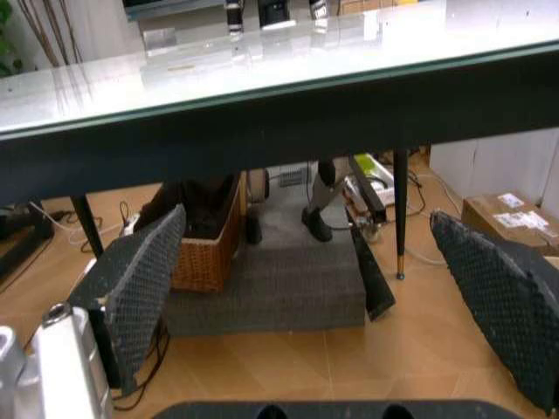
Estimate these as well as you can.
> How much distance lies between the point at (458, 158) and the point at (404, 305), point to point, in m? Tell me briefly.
Between the point at (458, 158) and the point at (404, 305), the distance is 0.862 m.
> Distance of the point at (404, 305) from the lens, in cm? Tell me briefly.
Looking through the camera, the point at (404, 305) is about 107.2 cm away.
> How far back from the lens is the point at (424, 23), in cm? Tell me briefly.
The range from the camera to the point at (424, 23) is 29.4 cm.
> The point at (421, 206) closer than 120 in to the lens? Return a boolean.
True
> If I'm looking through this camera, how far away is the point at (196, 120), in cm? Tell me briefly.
The point at (196, 120) is at a depth of 17.9 cm.
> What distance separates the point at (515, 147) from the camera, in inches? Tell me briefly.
Measured from the camera, the point at (515, 147) is 45.9 in away.
